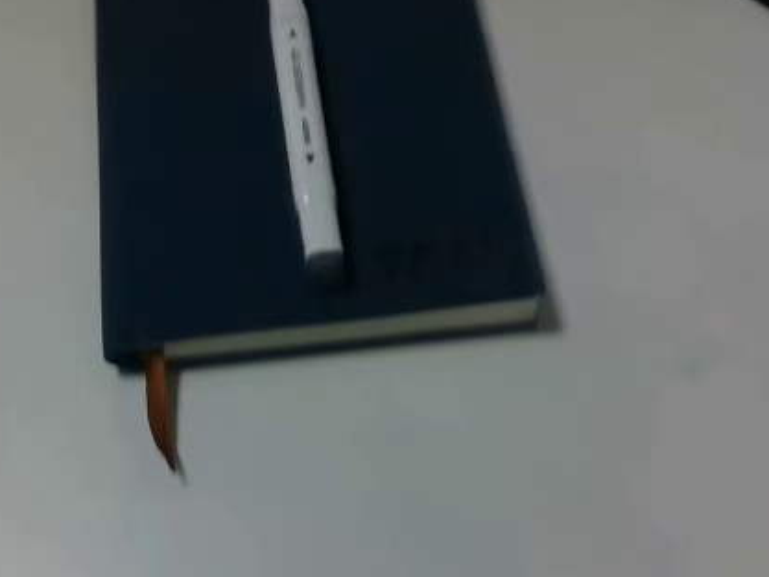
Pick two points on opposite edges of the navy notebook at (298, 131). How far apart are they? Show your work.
Physical span ≈ 15.4 cm
Endpoints: (100, 151), (500, 111)
Span in the image = √((500 - 100)² + (151 - 111)²) = 402 px
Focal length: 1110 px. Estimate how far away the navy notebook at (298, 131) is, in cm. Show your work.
Distance = focal length × physical span / span in the image = 1110 × 15.4 / 402 = 42.5 cm
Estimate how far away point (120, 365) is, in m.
0.398
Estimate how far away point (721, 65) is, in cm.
46.4
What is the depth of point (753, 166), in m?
0.437
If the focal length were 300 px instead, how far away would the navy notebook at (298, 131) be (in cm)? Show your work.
Distance = focal length × physical span / span in the image = 300 × 15.4 / 402 = 11.5 cm
